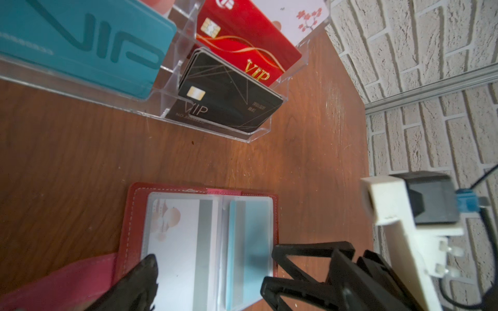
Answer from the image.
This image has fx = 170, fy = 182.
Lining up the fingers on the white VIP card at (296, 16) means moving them 4.3cm to the right and 12.1cm up.
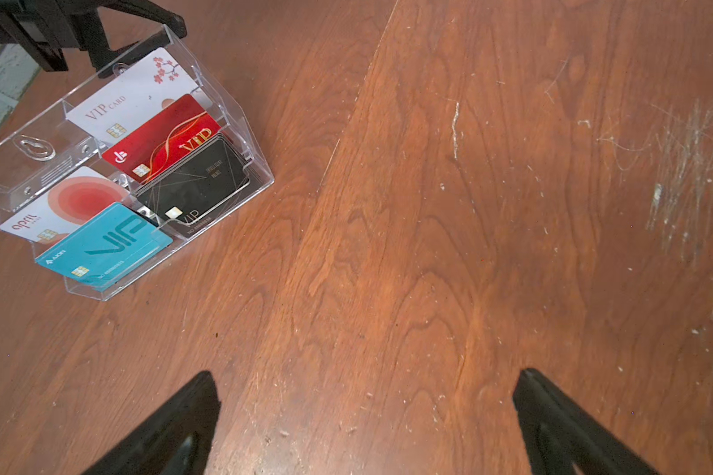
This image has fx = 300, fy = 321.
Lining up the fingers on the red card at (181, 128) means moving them 14.4cm to the left and 3.6cm up.
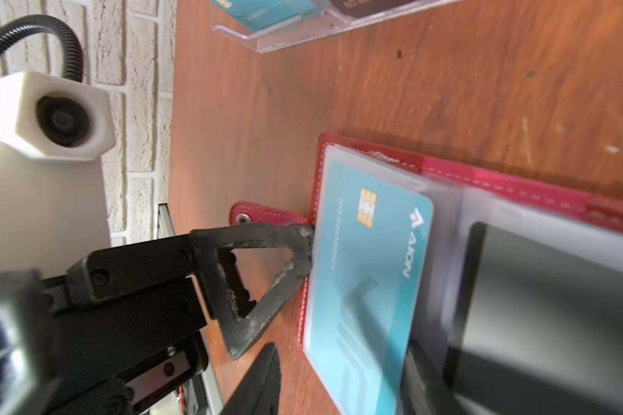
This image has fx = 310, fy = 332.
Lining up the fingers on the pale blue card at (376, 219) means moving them 1.3cm to the right and 3.4cm up.
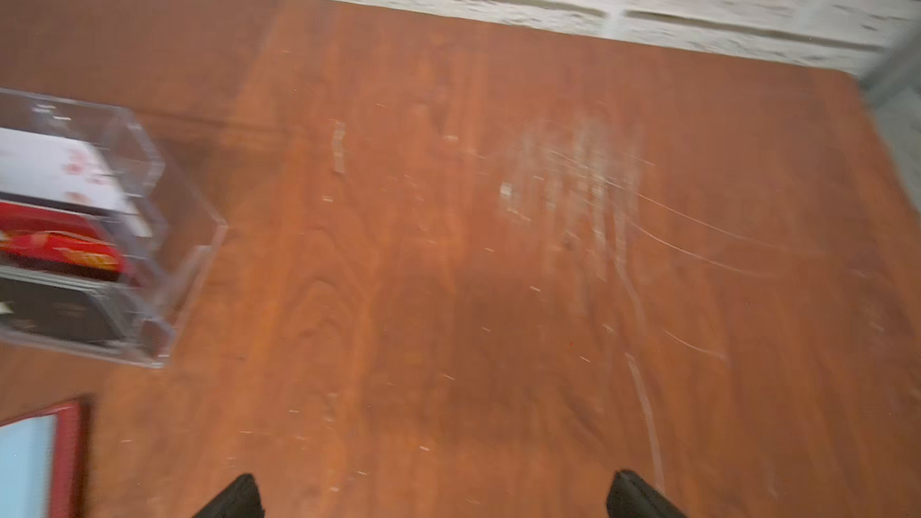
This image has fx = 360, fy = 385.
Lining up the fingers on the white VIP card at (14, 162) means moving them 20.8cm to the left and 6.1cm up.
